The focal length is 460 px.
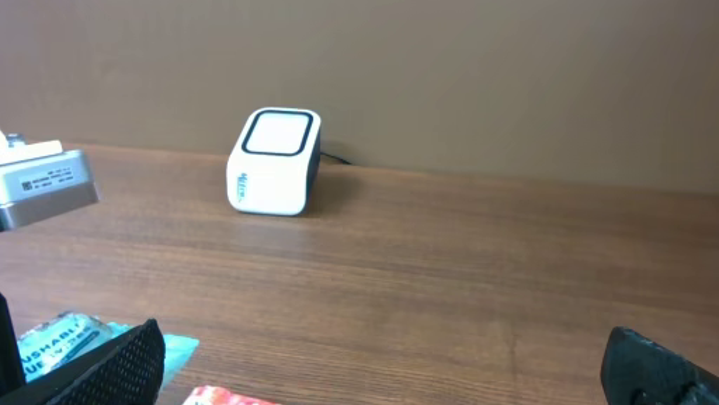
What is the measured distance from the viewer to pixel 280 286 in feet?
1.34

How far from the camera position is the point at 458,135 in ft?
1.96

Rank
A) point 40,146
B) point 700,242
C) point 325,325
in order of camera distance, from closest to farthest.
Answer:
point 40,146
point 325,325
point 700,242

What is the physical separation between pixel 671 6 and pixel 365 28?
0.35 metres

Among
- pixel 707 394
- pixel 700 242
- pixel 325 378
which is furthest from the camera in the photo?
pixel 700 242

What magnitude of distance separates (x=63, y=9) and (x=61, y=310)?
0.43 metres

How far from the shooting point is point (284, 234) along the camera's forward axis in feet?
1.59

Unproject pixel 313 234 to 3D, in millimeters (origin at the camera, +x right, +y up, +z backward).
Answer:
(-47, -33, -485)

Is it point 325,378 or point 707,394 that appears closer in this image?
point 707,394

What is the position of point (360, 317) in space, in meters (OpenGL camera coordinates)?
(0.001, -0.093, -0.376)

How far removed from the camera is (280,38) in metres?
0.57

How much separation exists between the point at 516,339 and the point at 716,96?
42.1cm

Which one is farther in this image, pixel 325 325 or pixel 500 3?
pixel 500 3

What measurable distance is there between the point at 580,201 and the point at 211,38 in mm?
515

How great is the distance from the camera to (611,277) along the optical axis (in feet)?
1.39

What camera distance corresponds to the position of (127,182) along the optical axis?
0.58 meters

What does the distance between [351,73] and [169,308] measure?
0.35 m

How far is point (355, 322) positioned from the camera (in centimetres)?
37.1

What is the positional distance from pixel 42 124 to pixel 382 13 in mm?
531

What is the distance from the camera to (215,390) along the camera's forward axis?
0.927 ft

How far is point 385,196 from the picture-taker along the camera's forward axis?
56.2 centimetres

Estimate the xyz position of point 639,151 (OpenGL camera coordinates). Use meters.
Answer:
(0.362, 0.066, -0.565)
